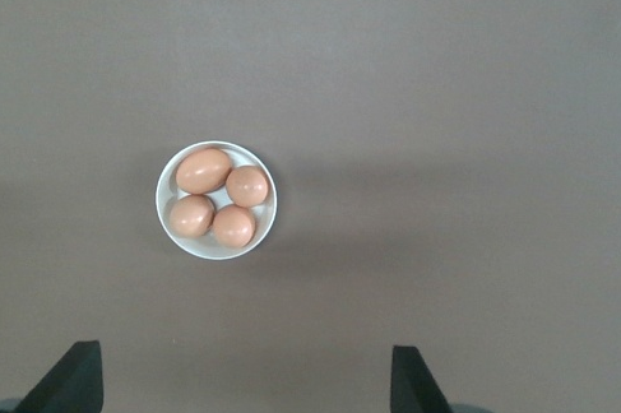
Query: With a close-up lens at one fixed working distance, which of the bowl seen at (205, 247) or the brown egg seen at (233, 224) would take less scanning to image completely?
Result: the brown egg
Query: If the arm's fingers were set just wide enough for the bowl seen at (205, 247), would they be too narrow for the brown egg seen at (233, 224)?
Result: no
